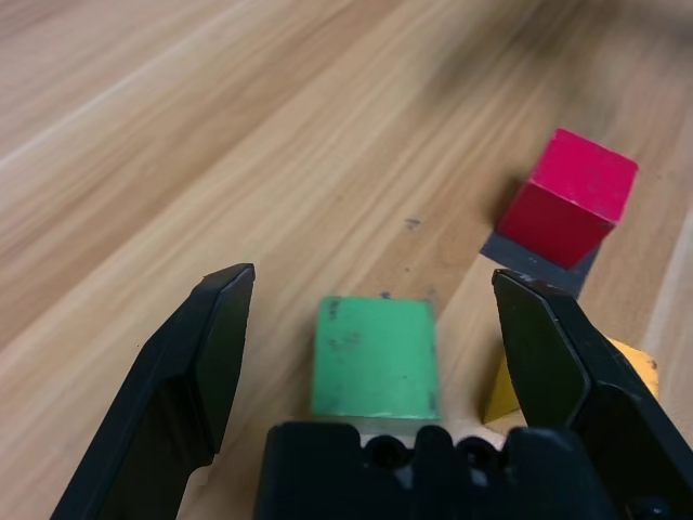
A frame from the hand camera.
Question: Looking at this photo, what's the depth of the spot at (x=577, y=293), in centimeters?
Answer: 19.5 cm or so.

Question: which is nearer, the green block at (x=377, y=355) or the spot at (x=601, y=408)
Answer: It's the spot at (x=601, y=408).

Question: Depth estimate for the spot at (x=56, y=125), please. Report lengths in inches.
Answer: Close to 9.0 in.

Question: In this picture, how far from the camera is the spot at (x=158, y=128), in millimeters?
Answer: Approximately 232 mm.

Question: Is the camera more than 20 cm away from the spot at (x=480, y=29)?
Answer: yes

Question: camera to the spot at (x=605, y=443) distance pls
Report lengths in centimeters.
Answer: Estimated at 7.8 cm.

